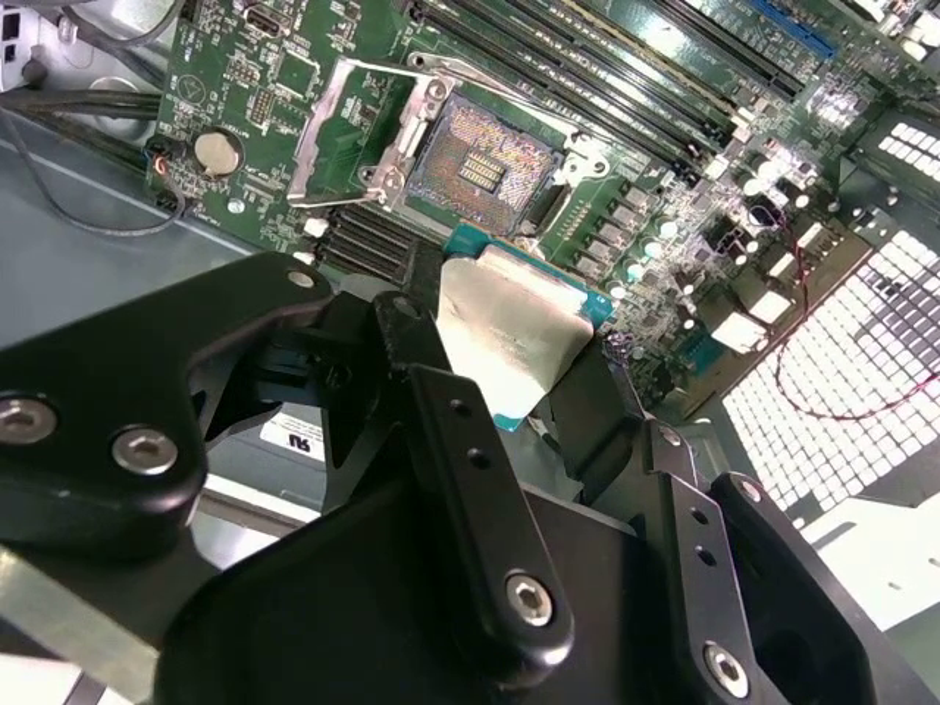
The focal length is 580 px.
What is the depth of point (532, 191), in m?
0.28
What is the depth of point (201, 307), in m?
0.09
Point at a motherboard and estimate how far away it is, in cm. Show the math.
Pixel: (651, 146)
Opposite edges: (190, 201), (837, 201)
Apparent size = 837 - 190 = 647 px
Real size ≈ 31.4 cm
Distance from the camera = focal length × real size / apparent size = 580 × 31.4 / 647 = 28.1 cm
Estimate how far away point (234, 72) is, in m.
0.25
